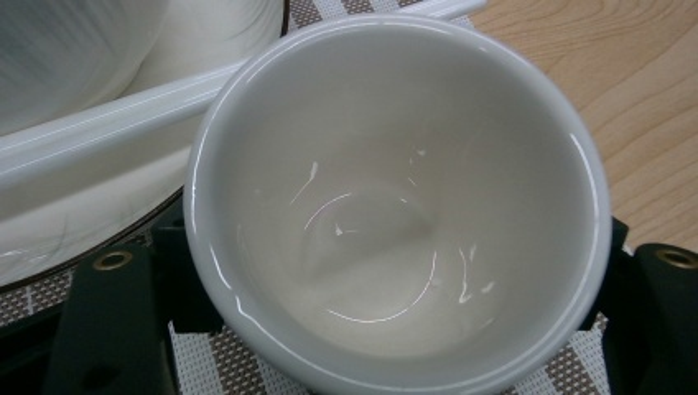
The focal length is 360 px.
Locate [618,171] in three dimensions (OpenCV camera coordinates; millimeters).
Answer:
(101, -10, 133)

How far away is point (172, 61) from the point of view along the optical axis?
0.141 m

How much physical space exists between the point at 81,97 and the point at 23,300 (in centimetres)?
7.1

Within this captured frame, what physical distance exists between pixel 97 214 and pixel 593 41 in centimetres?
20.7

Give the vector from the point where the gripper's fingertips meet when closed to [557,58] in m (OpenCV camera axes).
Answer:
(0.084, -0.055, 0.044)

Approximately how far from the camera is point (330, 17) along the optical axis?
0.157 metres

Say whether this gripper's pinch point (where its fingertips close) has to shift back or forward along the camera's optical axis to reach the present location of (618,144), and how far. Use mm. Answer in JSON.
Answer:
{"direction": "forward", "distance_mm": 30}

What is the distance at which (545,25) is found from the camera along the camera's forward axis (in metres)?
0.158

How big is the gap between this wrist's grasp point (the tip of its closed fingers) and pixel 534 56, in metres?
0.103

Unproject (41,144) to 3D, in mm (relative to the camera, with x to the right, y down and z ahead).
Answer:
(-77, -13, 89)

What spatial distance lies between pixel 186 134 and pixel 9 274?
0.063 meters

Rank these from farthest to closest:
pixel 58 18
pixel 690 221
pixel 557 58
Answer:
pixel 557 58 > pixel 690 221 > pixel 58 18

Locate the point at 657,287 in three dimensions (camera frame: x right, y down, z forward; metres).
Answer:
(0.054, 0.016, 0.062)

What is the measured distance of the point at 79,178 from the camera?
11.7 cm

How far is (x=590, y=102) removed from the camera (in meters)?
0.144

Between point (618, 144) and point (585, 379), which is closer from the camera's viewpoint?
point (585, 379)

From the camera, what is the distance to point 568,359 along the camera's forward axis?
4.30 inches

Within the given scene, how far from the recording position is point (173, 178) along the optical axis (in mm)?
121

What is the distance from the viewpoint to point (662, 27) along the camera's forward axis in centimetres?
16.0

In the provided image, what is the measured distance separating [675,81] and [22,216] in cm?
24.9

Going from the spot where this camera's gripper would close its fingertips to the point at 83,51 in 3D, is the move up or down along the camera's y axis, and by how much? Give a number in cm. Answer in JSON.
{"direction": "up", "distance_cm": 2.9}

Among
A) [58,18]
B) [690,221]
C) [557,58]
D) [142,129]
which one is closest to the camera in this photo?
[58,18]

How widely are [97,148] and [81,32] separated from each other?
2.8cm

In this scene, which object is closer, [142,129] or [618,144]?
[142,129]

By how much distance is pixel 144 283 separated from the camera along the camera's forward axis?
0.205 feet

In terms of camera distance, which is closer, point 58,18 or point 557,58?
point 58,18

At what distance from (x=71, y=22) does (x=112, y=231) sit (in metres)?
0.064
